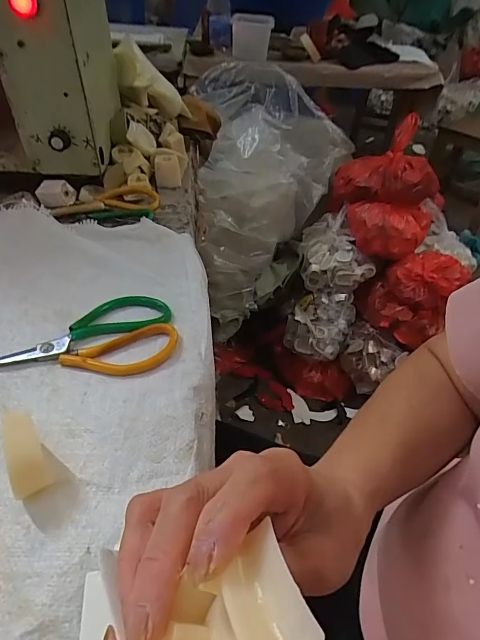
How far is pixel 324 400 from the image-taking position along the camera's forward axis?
1251mm

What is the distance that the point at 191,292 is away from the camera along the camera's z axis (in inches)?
18.55

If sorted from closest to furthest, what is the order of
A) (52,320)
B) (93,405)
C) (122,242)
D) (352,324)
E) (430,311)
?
(93,405)
(52,320)
(122,242)
(430,311)
(352,324)

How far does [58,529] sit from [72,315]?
22.0 centimetres

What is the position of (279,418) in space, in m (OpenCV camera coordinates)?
(0.114, 0.282, 1.194)

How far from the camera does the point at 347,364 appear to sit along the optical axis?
4.001 feet

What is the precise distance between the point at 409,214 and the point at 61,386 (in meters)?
1.052

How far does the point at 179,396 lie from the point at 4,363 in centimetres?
16.7

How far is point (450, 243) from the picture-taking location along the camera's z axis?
1213mm

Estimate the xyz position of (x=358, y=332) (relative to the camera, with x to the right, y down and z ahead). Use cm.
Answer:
(34.1, 3.7, 120.2)

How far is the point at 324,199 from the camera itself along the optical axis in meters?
1.229

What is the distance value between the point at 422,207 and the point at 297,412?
69.0cm

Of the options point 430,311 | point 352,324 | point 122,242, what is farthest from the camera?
point 352,324

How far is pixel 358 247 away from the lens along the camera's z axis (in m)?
1.167

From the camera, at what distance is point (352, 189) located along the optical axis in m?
1.190

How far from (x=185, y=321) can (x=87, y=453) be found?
0.165m

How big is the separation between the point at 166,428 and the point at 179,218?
0.345 metres

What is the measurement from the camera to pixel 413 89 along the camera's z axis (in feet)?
5.087

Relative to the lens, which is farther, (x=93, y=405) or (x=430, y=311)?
(x=430, y=311)

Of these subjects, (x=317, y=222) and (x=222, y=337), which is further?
(x=317, y=222)

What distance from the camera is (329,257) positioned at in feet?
3.834

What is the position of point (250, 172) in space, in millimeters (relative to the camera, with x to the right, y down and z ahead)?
(28, -385, 1088)

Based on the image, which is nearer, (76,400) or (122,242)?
(76,400)
